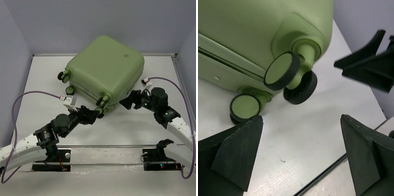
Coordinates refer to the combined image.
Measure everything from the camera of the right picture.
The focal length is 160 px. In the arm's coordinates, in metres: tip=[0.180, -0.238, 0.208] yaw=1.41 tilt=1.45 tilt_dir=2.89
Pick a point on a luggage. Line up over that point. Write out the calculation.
Luggage: pixel (257, 32)
Where the gripper would land: (241, 155)
Gap right in the image ~ -0.050 m (as if seen from straight overhead; perspective puts the point's pixel right of the landing spot)
Gap up in the image ~ 0.117 m
Image right, in the arm's axes = (cos(yaw), sin(yaw)) = (cos(1.41), sin(1.41)) = (0.160, 0.987)
Image up, in the arm's axes = (-sin(yaw), cos(yaw)) = (-0.987, 0.160)
Move = gap right * image right + gap up * image up = -0.050 * (0.160, 0.987) + 0.117 * (-0.987, 0.160) = (-0.123, -0.031) m
New position = tip + move = (0.180, -0.238) + (-0.123, -0.031) = (0.057, -0.269) m
Length of the move = sqrt((-0.123)**2 + (-0.031)**2) = 0.127 m
Lined up already (within 0.02 m)? 0.127 >= 0.02, so no
